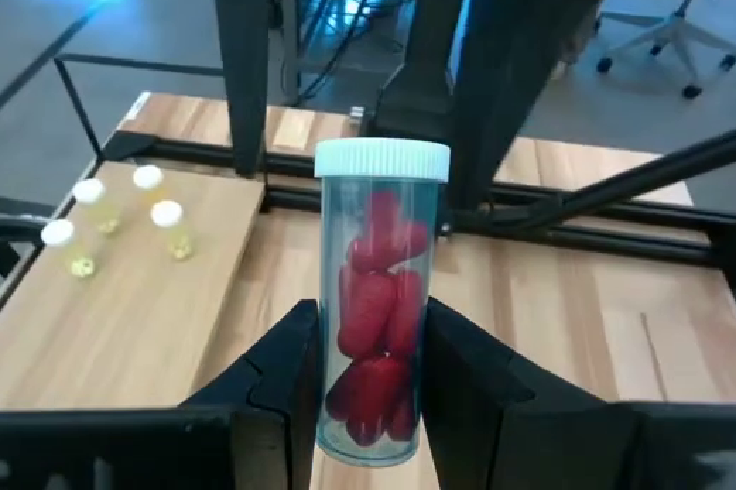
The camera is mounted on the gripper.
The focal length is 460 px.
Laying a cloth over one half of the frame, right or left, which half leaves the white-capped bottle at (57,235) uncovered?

Right

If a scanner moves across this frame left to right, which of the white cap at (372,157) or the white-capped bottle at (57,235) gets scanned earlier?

The white-capped bottle

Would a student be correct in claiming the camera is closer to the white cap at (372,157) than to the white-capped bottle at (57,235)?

Yes

